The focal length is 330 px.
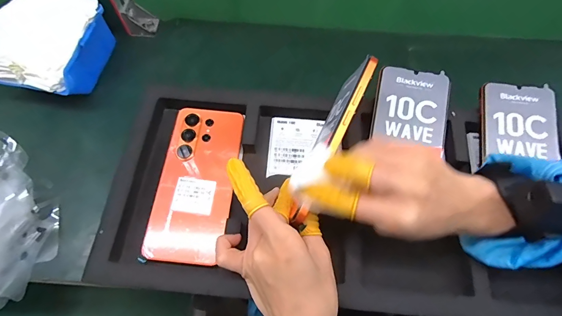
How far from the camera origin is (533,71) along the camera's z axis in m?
0.477

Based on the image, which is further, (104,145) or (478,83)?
(478,83)

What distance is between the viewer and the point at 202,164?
0.351 metres

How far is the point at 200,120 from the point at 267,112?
0.255 feet

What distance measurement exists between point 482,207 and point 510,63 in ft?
1.092

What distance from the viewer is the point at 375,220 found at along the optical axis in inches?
9.64

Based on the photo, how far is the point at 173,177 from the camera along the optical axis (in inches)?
13.51

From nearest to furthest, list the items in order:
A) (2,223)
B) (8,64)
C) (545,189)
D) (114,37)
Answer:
1. (545,189)
2. (2,223)
3. (8,64)
4. (114,37)

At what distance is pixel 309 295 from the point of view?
0.793 feet

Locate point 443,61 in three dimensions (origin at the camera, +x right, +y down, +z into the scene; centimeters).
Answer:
(25.2, -15.1, 50.8)

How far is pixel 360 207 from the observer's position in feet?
0.809

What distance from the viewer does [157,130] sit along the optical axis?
0.378 meters

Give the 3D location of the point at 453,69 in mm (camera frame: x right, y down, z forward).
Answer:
(268, -138, 509)

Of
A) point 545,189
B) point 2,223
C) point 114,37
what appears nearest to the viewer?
point 545,189

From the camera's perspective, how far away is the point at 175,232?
32.0 cm

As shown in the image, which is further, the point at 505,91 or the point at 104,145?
the point at 104,145

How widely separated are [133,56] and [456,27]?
0.840m

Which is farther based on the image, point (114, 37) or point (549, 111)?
point (114, 37)

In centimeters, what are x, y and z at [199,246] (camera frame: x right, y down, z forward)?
(-7.9, 8.6, 31.6)

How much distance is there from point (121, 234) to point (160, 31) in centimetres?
31.7

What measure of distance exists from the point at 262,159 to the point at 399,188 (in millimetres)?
169

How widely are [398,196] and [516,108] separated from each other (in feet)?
0.734

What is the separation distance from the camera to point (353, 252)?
0.307m
